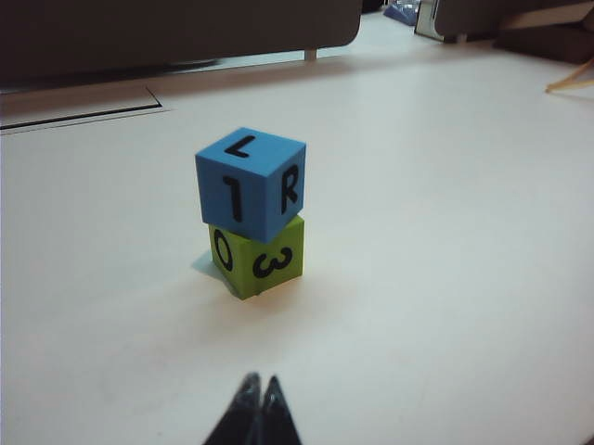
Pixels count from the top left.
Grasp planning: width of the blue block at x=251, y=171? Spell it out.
Seven centimetres
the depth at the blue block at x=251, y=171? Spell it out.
Twenty-four centimetres
